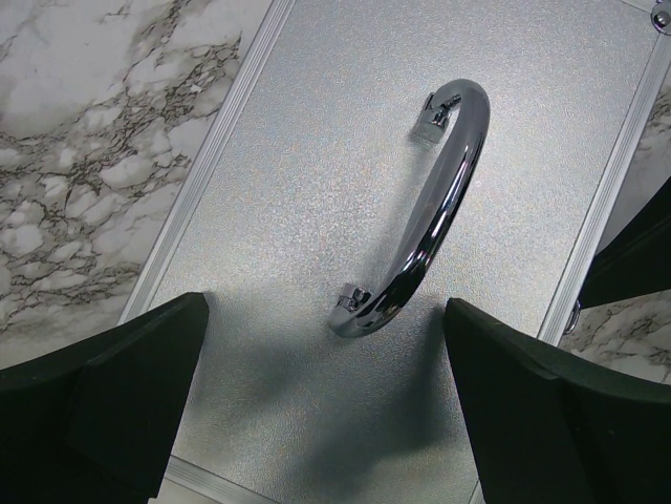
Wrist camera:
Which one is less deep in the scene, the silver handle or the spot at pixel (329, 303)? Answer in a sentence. Pretty sure it's the silver handle.
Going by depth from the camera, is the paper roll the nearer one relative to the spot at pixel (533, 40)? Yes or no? There isn't a paper roll in this view.
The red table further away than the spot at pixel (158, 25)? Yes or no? I can't tell, because I don't see any red table.
